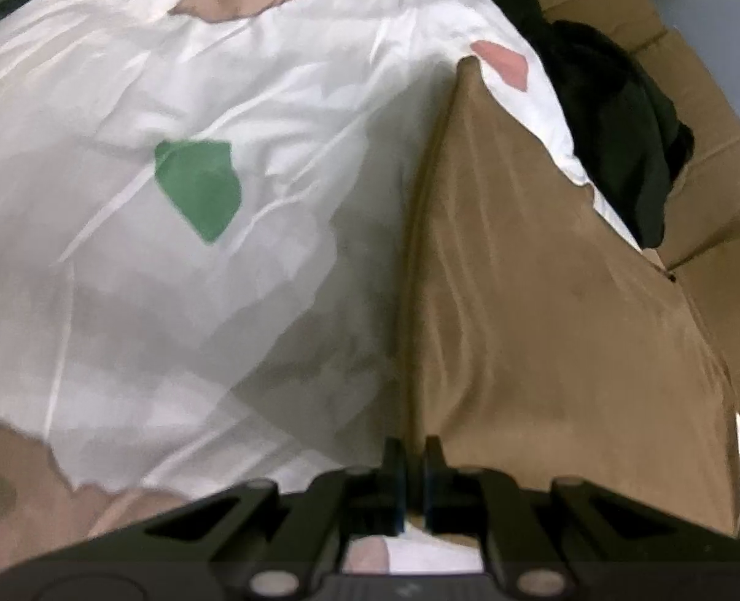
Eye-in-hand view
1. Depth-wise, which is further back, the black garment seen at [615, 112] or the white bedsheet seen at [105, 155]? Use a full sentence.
Of the black garment seen at [615, 112] and the white bedsheet seen at [105, 155], the more distant from the viewpoint is the black garment.
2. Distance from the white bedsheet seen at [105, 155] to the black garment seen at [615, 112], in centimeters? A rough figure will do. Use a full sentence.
Taking depth into account, the black garment seen at [615, 112] and the white bedsheet seen at [105, 155] are 48 centimeters apart.
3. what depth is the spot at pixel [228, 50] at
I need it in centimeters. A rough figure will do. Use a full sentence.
Seen from the camera, the spot at pixel [228, 50] lies at a depth of 26 centimeters.
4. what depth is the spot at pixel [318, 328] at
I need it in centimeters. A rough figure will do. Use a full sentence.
Measured from the camera, the spot at pixel [318, 328] is 22 centimeters away.
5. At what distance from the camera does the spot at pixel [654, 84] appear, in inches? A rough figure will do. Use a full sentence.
The range from the camera to the spot at pixel [654, 84] is 17 inches.
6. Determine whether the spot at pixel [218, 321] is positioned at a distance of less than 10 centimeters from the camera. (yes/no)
no
